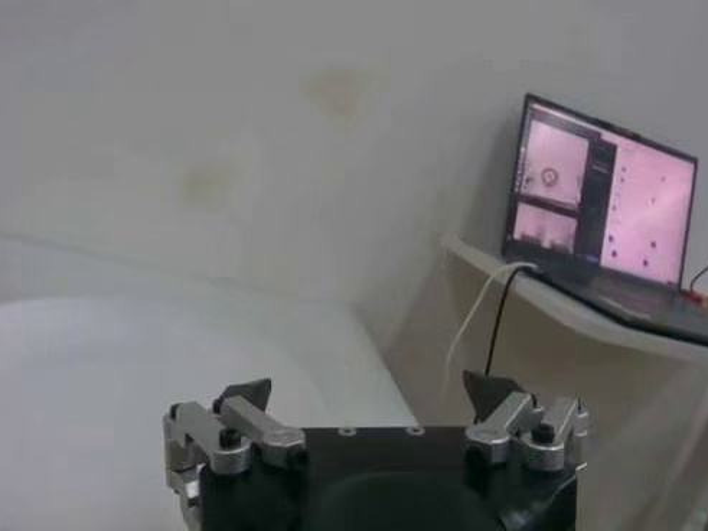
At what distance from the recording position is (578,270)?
2.423ft

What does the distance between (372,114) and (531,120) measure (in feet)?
0.82

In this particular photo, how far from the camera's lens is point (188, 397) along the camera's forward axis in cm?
40.7

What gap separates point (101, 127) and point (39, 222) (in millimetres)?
160

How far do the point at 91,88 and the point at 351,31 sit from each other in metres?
0.37

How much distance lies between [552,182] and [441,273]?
22.8cm

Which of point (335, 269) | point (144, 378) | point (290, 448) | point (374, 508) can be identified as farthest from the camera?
point (335, 269)

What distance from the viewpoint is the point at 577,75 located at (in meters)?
0.80

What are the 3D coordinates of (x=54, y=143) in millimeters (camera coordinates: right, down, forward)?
(-407, -165, 638)

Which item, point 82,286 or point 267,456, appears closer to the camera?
point 267,456

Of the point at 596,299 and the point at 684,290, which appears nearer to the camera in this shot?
the point at 596,299

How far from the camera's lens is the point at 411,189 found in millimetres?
773

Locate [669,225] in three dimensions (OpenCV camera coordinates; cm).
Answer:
(54.7, -6.8, 82.3)

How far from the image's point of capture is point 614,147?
798mm

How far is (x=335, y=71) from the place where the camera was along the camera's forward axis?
0.70 metres

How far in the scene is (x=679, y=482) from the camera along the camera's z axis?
96.3 centimetres

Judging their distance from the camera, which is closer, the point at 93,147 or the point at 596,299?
the point at 596,299

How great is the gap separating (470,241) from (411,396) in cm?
29.8

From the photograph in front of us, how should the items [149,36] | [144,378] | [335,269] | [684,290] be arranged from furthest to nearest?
1. [684,290]
2. [335,269]
3. [149,36]
4. [144,378]

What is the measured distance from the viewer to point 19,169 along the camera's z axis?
25.01 inches

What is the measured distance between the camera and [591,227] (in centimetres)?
76.7

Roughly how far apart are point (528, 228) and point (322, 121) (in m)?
0.35

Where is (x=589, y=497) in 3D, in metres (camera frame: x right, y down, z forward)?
(0.504, 0.496, 1.007)
